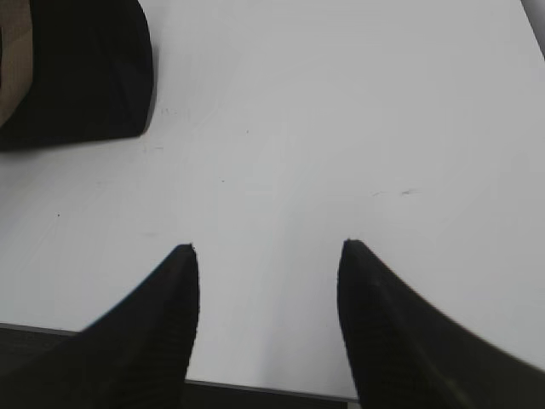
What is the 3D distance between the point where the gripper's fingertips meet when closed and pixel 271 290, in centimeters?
20.5

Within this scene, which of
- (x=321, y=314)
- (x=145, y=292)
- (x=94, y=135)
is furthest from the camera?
(x=94, y=135)

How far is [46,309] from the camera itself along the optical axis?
32.3 cm

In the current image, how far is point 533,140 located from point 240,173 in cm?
26.9

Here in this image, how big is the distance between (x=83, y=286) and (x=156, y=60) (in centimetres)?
26.3

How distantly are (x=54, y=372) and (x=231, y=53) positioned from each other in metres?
0.449

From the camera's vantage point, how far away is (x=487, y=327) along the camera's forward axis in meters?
0.295

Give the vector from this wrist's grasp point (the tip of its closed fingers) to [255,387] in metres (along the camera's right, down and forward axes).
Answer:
(-0.011, 0.107, 0.161)

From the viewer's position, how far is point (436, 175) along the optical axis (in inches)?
14.51

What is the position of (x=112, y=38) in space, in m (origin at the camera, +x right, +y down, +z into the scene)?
(-0.136, -0.127, 0.355)

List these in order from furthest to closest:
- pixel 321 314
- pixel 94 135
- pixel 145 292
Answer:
1. pixel 94 135
2. pixel 321 314
3. pixel 145 292

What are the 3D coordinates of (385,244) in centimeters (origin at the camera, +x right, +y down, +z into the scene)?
(8.9, 4.5, 33.4)

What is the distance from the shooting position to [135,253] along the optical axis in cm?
34.5

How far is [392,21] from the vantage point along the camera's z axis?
487 millimetres

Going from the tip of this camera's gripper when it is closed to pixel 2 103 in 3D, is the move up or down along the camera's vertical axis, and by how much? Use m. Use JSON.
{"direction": "up", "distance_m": 0.093}

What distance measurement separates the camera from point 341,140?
397 millimetres

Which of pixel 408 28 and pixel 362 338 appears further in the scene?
pixel 408 28

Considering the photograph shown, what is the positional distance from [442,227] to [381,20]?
27.1cm

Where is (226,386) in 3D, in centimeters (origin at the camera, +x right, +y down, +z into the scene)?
(-3.2, 13.3, 28.4)

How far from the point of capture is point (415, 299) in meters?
0.088

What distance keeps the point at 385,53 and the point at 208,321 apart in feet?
1.099

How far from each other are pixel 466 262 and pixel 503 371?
28.3 centimetres

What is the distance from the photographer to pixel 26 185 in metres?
0.390

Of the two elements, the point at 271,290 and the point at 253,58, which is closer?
the point at 271,290

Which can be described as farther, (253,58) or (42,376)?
(253,58)

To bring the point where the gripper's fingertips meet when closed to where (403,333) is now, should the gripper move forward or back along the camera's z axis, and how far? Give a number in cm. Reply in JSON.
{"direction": "back", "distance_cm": 4.6}

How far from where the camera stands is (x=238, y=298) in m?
0.318
